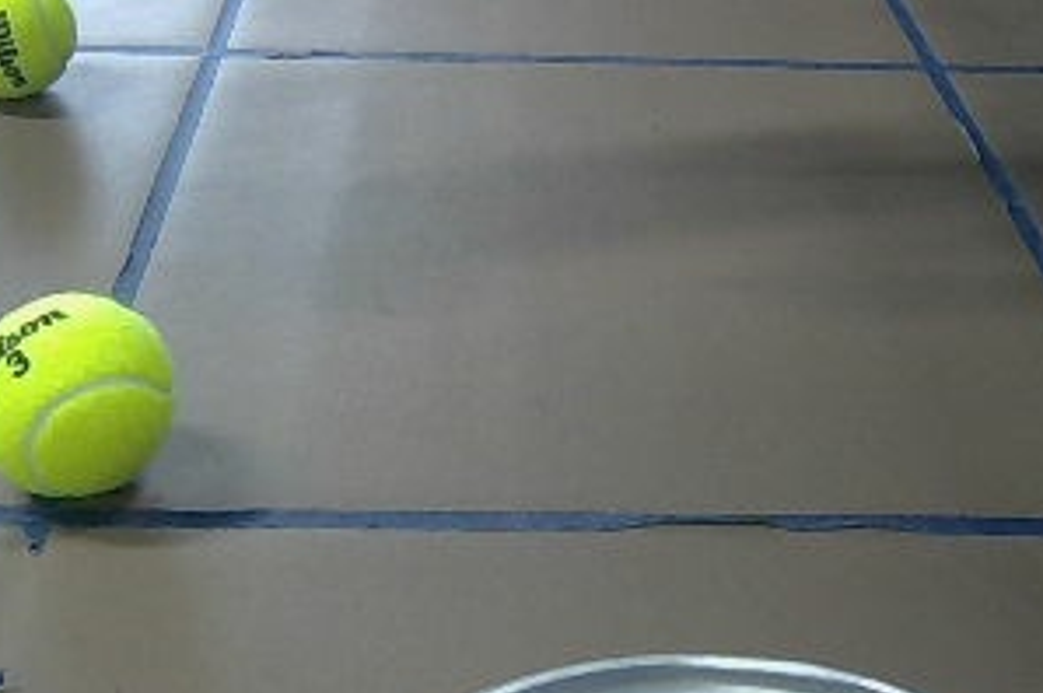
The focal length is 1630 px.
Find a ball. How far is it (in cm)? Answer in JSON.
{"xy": [68, 379], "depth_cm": 52.2}
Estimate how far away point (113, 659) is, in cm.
48.9
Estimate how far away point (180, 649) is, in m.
0.495
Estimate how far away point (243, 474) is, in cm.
57.2
